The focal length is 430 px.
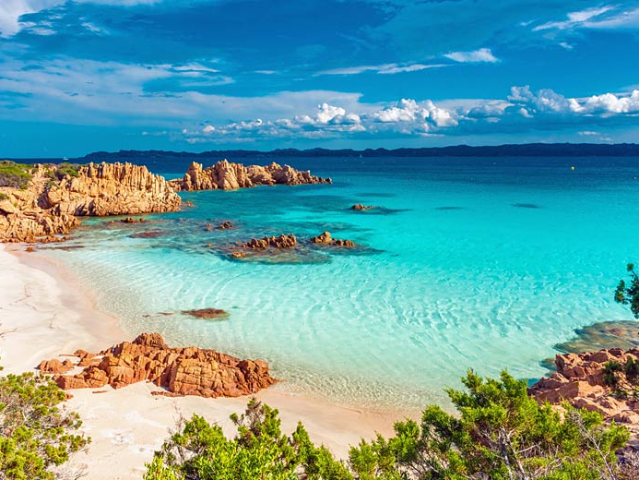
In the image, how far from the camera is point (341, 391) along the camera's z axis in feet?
40.0

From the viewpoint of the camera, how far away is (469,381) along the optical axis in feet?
24.2

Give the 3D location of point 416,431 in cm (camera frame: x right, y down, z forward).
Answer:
(159, 314, 714)

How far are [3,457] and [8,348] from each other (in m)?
10.2

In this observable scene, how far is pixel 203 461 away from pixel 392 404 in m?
7.11

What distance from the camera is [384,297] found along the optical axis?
64.3 feet

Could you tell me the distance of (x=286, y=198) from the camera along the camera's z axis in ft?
207

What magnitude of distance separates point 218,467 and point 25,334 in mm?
12984

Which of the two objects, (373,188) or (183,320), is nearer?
(183,320)

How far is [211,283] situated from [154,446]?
42.0ft

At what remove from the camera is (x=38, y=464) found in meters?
5.45

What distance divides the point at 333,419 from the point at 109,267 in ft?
61.0

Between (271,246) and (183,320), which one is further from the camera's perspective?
(271,246)

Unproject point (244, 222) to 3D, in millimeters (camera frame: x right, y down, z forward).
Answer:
(-7337, -1753, 41983)

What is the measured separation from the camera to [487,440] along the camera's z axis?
21.9 feet

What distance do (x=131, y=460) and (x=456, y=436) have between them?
20.7ft

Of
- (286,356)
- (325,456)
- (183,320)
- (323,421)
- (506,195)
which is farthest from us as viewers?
(506,195)

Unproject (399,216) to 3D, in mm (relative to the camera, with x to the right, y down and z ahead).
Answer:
(8330, -2441, 45234)

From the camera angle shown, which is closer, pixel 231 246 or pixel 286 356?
pixel 286 356

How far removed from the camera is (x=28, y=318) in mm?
16217

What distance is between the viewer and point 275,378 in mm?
12780

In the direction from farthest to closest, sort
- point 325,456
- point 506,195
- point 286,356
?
point 506,195
point 286,356
point 325,456

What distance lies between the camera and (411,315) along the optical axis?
17487mm
